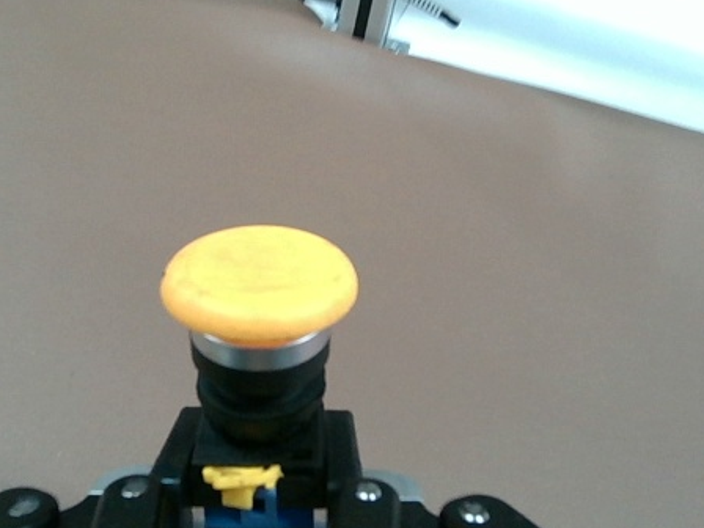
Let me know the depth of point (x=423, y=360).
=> 30.5 centimeters.
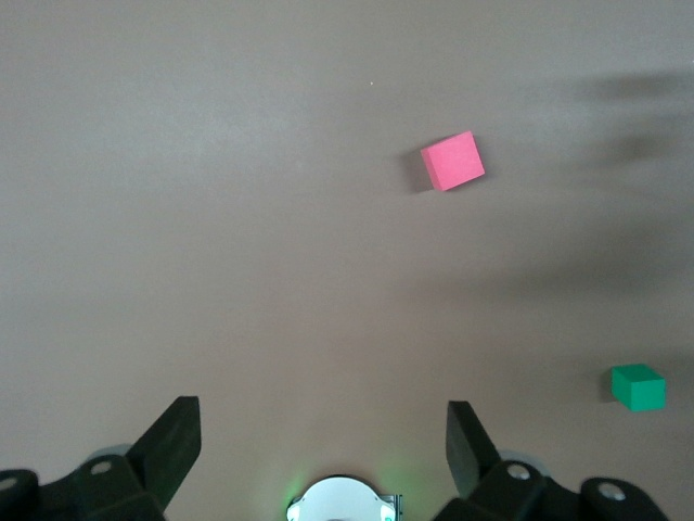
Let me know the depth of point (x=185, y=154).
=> 60.7 centimeters.
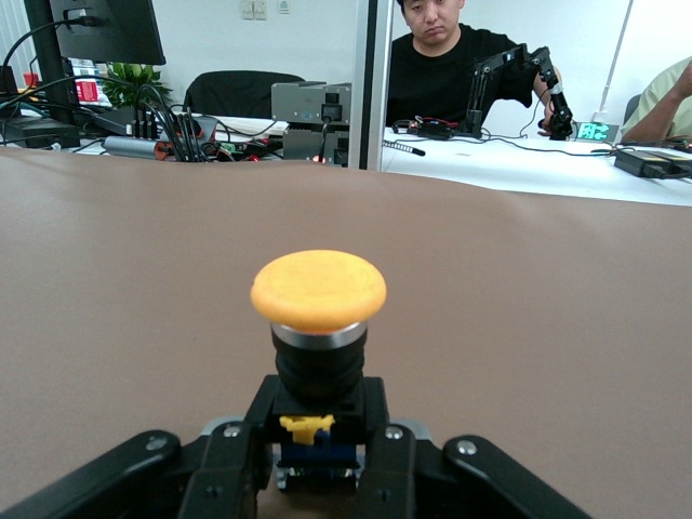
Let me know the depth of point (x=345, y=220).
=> 40.4 centimeters.
